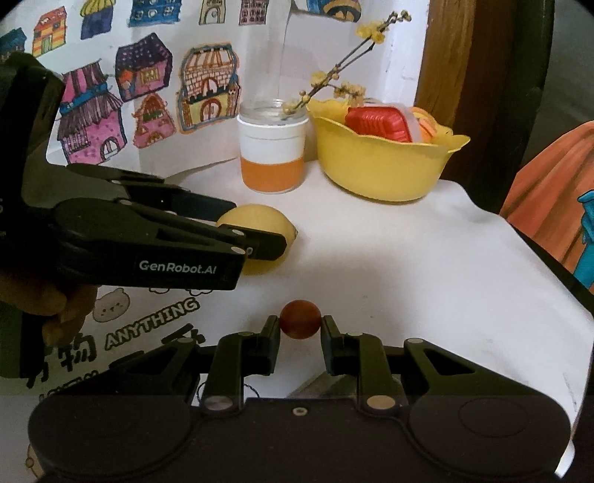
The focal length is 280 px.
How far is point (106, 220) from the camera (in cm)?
9.0
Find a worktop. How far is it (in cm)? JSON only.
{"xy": [427, 268], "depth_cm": 26.2}
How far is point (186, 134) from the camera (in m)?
0.278
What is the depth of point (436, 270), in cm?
25.9
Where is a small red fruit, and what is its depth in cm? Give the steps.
Position in the image: (300, 324)
Endpoints: (299, 299), (299, 339)
Size in pixels = 339 − 299 = 40 px
True size ≈ 2.0 cm
Depth = focal length × true size / size in pixels = 280 × 2.0 / 40 = 14.0 cm
